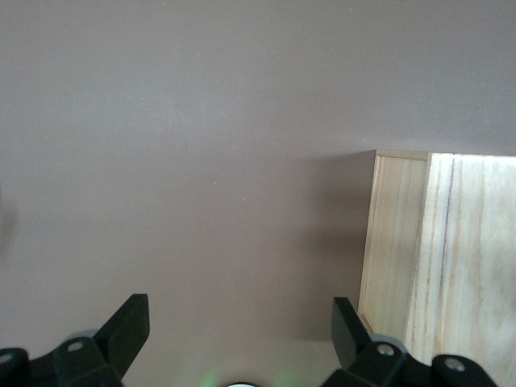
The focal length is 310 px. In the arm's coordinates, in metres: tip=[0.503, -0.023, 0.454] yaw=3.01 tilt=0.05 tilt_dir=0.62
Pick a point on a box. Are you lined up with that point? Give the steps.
Box: at (451, 257)
Going straight down, the gripper lands at: (263, 200)
Error right in the picture: about 0.254 m
Error up in the picture: about -0.052 m
Picture right, in the arm's axes = (cos(yaw), sin(yaw)) = (cos(3.01), sin(3.01)) = (-0.991, 0.131)
Picture up, in the arm's axes = (-sin(yaw), cos(yaw)) = (-0.131, -0.991)
Move = error right * picture right + error up * picture up = 0.254 * (-0.991, 0.131) + (-0.052) * (-0.131, -0.991) = (-0.245, 0.085) m
Goal = tip + move = (0.503, -0.023) + (-0.245, 0.085) = (0.258, 0.062) m
Distance to move = sqrt((-0.245)^2 + 0.085^2) = 0.259 m
Lined up (within 0.02 m)? 0.259 >= 0.02, so no
